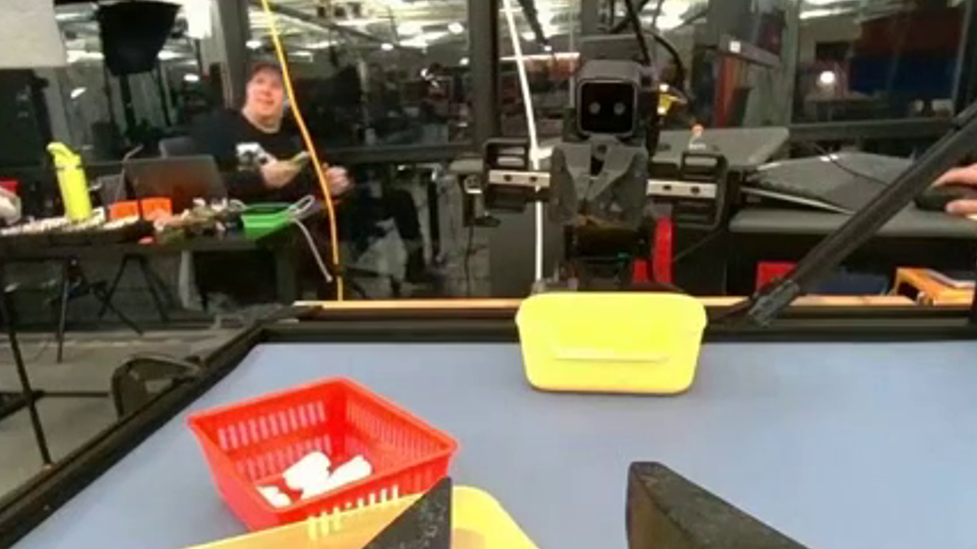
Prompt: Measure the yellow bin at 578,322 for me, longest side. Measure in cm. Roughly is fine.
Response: 14 cm

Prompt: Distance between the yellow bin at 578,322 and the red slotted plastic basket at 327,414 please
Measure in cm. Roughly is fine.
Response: 26 cm

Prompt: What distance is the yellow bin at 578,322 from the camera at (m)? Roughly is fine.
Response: 0.67 m

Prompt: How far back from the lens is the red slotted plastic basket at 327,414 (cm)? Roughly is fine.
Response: 53 cm

